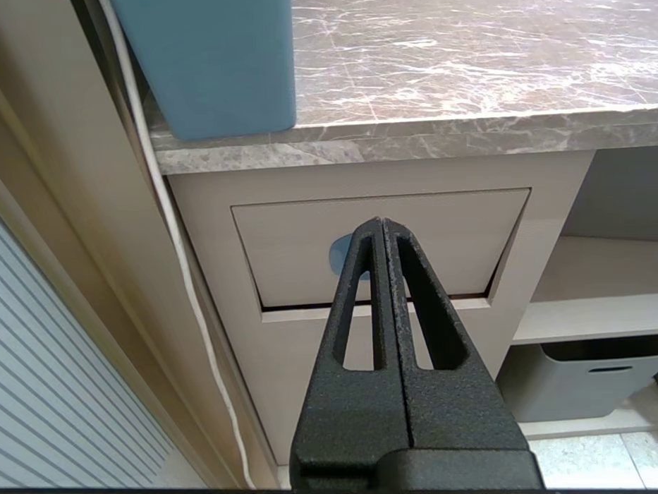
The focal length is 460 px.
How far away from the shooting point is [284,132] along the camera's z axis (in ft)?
1.17

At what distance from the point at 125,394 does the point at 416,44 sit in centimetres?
49.2

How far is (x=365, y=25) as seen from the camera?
492 millimetres

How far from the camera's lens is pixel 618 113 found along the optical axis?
35.8 cm

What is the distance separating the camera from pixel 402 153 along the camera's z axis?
37.7cm

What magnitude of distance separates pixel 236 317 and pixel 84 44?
390 millimetres

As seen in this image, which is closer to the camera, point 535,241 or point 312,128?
point 312,128

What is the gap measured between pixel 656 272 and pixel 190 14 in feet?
2.72

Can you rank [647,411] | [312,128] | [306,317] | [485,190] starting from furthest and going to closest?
1. [647,411]
2. [306,317]
3. [485,190]
4. [312,128]

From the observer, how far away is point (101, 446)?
1.596 ft

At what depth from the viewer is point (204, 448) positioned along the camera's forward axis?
751 mm

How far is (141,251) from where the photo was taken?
1.418 feet

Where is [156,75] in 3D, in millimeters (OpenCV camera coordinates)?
(-113, -112, 304)

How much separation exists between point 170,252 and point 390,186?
218mm

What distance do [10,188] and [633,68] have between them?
510 mm

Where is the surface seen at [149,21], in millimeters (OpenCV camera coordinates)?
(-107, -135, 278)

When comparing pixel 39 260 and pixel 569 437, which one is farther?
pixel 569 437

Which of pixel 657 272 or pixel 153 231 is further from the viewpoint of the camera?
pixel 657 272

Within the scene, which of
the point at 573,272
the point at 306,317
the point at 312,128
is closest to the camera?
the point at 312,128

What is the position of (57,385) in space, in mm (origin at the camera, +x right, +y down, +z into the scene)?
(-242, 123, 413)

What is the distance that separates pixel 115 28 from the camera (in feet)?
0.93

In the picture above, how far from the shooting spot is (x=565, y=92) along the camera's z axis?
376mm

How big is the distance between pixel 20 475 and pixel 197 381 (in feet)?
0.86
